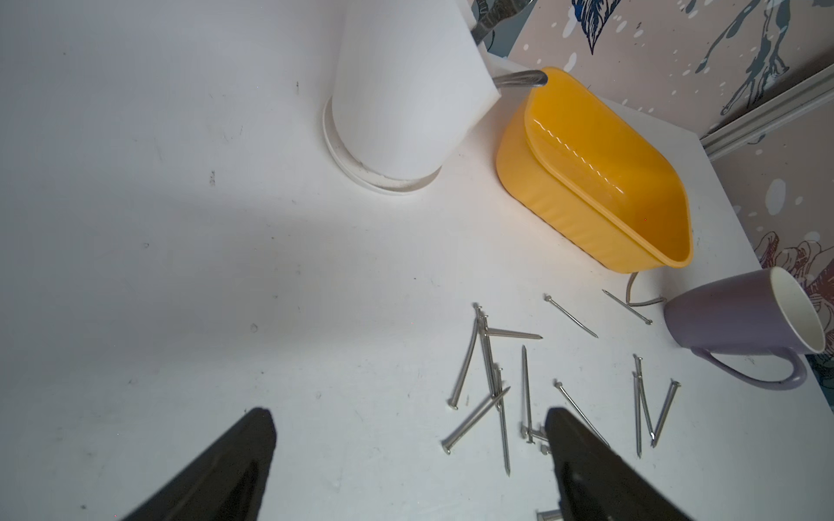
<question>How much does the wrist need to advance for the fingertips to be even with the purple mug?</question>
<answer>0.179 metres</answer>
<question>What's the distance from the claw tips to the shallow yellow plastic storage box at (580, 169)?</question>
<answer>0.424 metres</answer>
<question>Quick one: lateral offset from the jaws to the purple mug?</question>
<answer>Right by 0.345 metres</answer>
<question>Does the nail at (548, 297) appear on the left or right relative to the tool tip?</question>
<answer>Right</answer>
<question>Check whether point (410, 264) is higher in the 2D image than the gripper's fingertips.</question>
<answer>Yes</answer>
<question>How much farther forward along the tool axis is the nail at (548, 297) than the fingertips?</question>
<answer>0.191 metres</answer>
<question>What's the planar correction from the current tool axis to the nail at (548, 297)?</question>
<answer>Right by 0.142 metres and down by 0.086 metres</answer>
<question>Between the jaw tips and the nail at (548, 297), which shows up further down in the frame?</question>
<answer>The jaw tips</answer>
